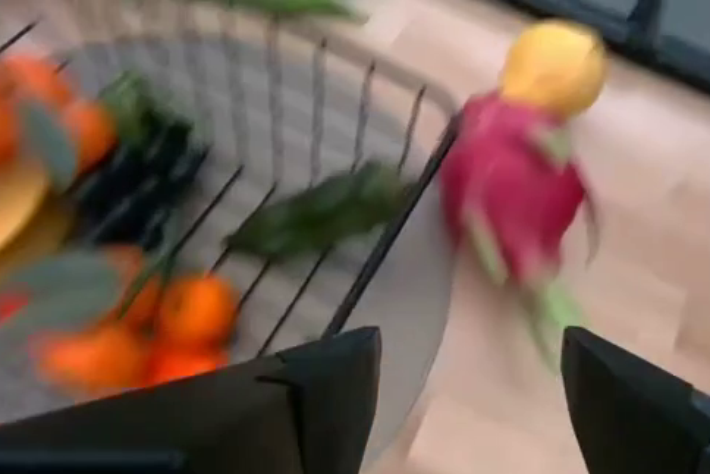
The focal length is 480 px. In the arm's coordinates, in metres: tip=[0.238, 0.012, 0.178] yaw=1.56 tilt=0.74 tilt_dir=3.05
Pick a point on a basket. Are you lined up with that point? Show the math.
Basket: at (301, 107)
Spot straight below the gripper: (418, 415)
Error right in the picture ~ -0.093 m
Error up in the picture ~ 0.231 m
Picture right, in the arm's axes = (cos(yaw), sin(yaw)) = (cos(1.56), sin(1.56)) = (0.011, 1.000)
Picture up, in the arm's axes = (-sin(yaw), cos(yaw)) = (-1.000, 0.011)
Move = error right * picture right + error up * picture up = -0.093 * (0.011, 1.000) + 0.231 * (-1.000, 0.011) = (-0.232, -0.090) m
Target = tip + move = (0.238, 0.012) + (-0.232, -0.090) = (0.006, -0.078) m
Length of the move = sqrt((-0.232)**2 + (-0.090)**2) = 0.249 m
Lined up (within 0.02 m)? 0.249 >= 0.02, so no
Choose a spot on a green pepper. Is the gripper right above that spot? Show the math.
Green pepper: at (330, 213)
Spot straight below the gripper: (418, 415)
Error right in the picture ~ -0.055 m
Error up in the picture ~ 0.108 m
Picture right, in the arm's axes = (cos(yaw), sin(yaw)) = (cos(1.56), sin(1.56)) = (0.011, 1.000)
Picture up, in the arm's axes = (-sin(yaw), cos(yaw)) = (-1.000, 0.011)
Move = error right * picture right + error up * picture up = -0.055 * (0.011, 1.000) + 0.108 * (-1.000, 0.011) = (-0.109, -0.054) m
Target = tip + move = (0.238, 0.012) + (-0.109, -0.054) = (0.129, -0.042) m
Length of the move = sqrt((-0.109)**2 + (-0.054)**2) = 0.122 m
Lined up (within 0.02 m)? 0.122 >= 0.02, so no
